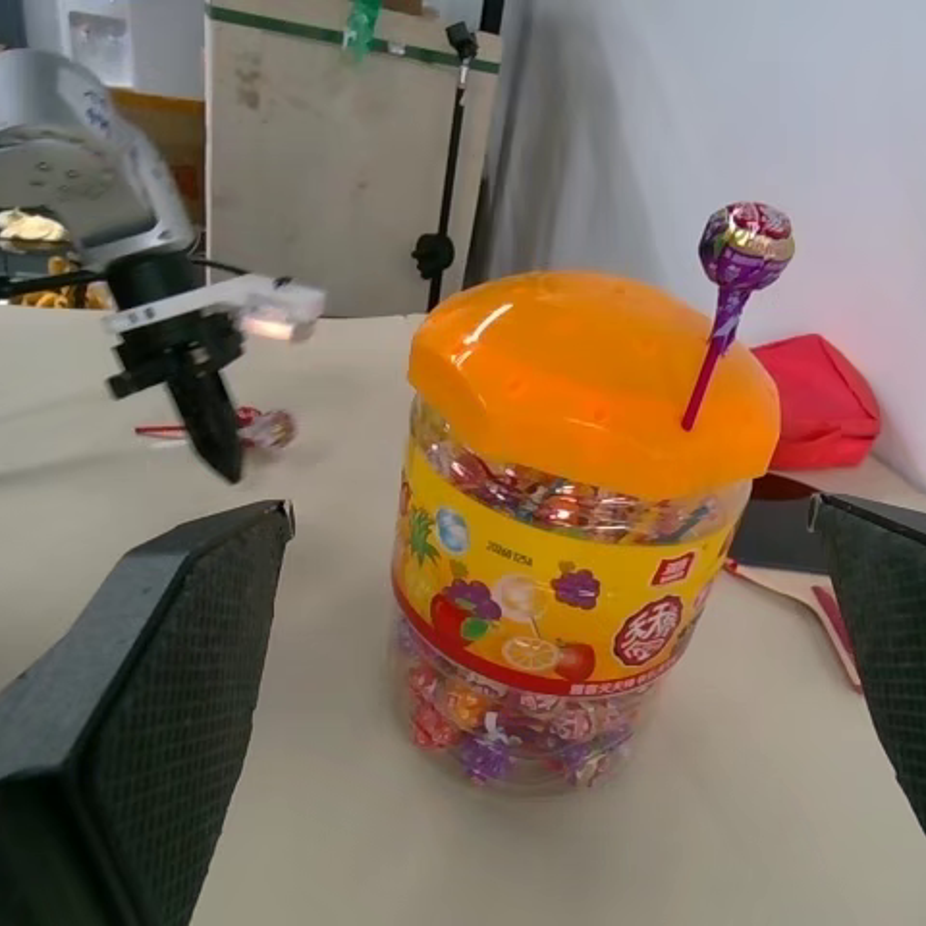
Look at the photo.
### A person stands opposite the camera, facing it. Is 'reach right from the lollipop' the right advice for getting the orange lid? Format: JSON
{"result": "yes"}

### If this photo were printed on thin paper and viewed from the back against a light, which side would the lollipop be on, right or left? Format: JSON
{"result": "left"}

### Suppose a haze effect is added that grows stronger toward the top of the picture; which of the orange lid or the lollipop looks hazier? Format: JSON
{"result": "the lollipop"}

